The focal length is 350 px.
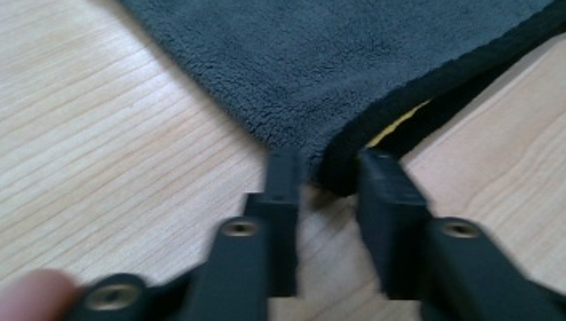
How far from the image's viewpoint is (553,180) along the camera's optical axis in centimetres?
11.9

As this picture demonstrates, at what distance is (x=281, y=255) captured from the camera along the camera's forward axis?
7.8cm

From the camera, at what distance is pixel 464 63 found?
5.28 inches

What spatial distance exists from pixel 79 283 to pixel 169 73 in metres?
0.089

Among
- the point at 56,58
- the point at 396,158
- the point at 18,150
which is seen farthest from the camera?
the point at 56,58

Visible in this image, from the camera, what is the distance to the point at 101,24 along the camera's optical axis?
0.172 m

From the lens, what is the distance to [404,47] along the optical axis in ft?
0.471

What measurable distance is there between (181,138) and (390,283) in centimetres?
9.4

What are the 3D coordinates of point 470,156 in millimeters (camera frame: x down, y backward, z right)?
(-1, -126, 69)

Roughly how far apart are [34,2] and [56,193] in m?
0.116

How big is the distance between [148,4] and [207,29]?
0.122 feet

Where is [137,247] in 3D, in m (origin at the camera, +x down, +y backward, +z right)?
(0.029, -0.116, -0.048)

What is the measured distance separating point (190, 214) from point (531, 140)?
0.422 ft

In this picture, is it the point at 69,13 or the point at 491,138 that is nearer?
the point at 491,138

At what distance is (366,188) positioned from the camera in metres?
0.088

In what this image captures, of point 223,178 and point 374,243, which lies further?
point 223,178

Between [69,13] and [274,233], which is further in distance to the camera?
[69,13]

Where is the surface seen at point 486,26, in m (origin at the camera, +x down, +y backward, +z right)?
(-0.058, -0.150, 0.089)

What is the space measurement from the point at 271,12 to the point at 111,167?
98mm

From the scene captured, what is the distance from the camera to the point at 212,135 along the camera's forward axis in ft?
0.448

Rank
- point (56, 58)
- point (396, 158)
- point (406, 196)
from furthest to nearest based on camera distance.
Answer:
point (56, 58) → point (396, 158) → point (406, 196)

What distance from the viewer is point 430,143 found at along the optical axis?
0.422 ft

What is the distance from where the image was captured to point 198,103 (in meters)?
0.143
